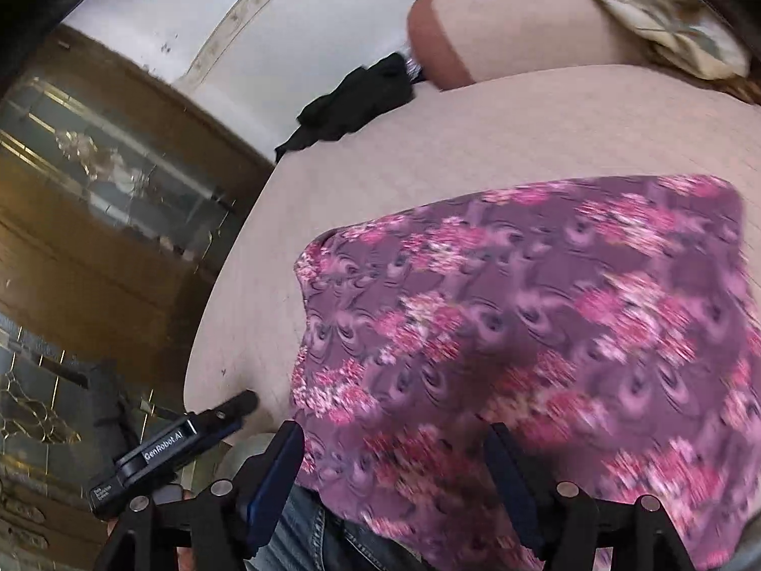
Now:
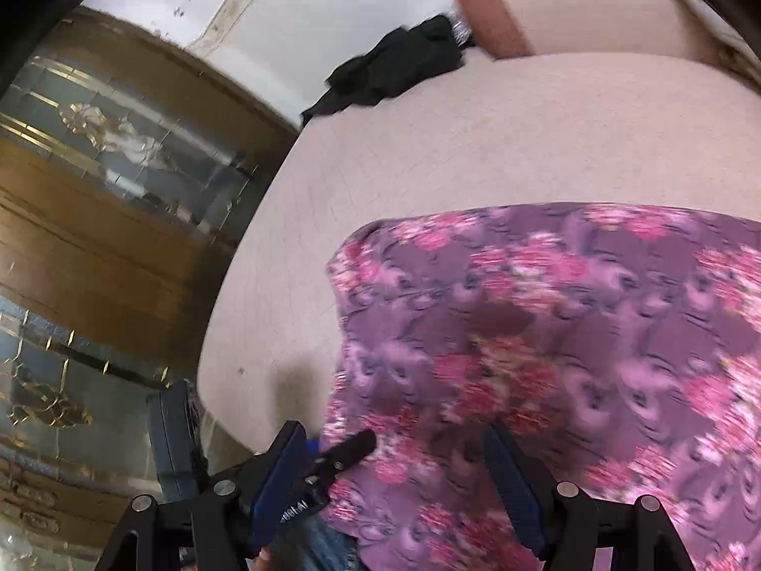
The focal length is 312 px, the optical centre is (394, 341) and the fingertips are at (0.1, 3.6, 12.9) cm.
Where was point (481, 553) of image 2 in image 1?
[418, 467]
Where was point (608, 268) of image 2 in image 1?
[500, 231]
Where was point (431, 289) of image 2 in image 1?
[371, 270]
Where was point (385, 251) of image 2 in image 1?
[338, 248]
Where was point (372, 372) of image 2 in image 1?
[326, 336]
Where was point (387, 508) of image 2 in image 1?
[340, 448]
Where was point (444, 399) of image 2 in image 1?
[380, 346]
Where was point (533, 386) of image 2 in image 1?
[446, 323]
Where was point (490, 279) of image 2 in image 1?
[414, 257]
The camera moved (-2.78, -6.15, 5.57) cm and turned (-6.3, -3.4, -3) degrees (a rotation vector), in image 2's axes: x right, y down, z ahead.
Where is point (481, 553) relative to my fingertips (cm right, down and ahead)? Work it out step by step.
In image 1: (418, 467)
Lens distortion: too large to triangulate
Depth: about 14.8 cm
Right of the camera: about 5.2 cm
Down from the camera: about 12.5 cm
Offset = (right, down, depth) - fingertips = (5.2, 12.5, 14.8) - (0.1, 3.6, 12.9) = (5.1, 8.9, 1.9) cm
Between the fingers? no
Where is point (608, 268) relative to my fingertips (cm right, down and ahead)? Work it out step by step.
In image 1: (500, 231)
Lens distortion: too large to triangulate
Depth: about 15.2 cm
Right of the camera: about 13.0 cm
Down from the camera: about -4.4 cm
Offset = (right, down, depth) - fingertips = (13.0, -4.4, 15.2) - (0.1, 3.6, 12.9) = (12.9, -8.0, 2.3) cm
Between the fingers? no
